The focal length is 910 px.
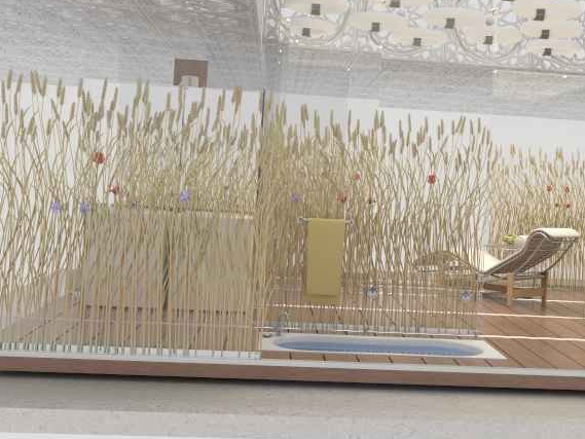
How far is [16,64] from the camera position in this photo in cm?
571

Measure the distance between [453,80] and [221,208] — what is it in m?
2.33

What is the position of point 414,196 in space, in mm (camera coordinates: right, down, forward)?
(952, -175, 7051)

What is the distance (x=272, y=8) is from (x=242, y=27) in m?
0.23

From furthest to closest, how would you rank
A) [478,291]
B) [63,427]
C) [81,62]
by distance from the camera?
[478,291]
[81,62]
[63,427]

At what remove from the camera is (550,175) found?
426 inches

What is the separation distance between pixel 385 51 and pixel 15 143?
9.29 feet

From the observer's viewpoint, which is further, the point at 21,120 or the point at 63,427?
the point at 21,120

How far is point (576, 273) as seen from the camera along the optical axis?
10.9m

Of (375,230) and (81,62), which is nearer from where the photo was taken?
(81,62)

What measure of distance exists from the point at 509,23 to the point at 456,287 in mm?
6199

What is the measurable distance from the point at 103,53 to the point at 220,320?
181 centimetres

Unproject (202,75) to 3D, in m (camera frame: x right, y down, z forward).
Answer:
(-0.56, -0.90, 5.74)

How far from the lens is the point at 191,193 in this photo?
577 centimetres

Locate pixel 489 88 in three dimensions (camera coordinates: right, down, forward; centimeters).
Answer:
(155, -102, 702)

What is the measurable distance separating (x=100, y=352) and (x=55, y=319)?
0.34 metres

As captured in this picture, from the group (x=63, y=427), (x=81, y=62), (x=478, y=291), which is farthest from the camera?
(x=478, y=291)

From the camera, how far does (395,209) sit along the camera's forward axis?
7052 millimetres

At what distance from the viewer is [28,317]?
5788 millimetres

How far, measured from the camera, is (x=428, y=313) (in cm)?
710

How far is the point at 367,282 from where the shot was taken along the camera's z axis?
707cm

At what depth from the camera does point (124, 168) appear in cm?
575
